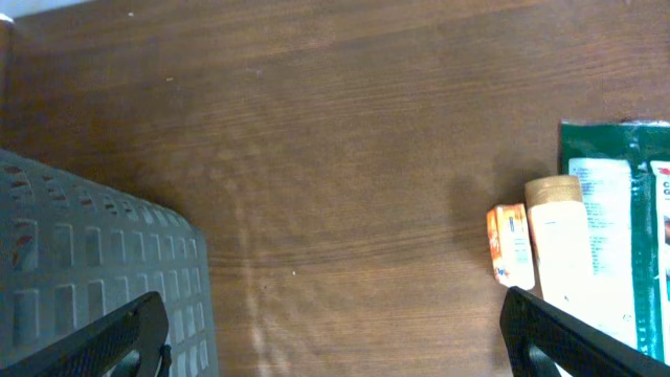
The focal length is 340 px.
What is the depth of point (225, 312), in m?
0.393
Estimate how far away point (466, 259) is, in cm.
36.1
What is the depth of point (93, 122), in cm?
46.9
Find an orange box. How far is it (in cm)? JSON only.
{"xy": [506, 218], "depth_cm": 31.4}
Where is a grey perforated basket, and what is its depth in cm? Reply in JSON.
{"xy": [98, 246], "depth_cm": 22.2}
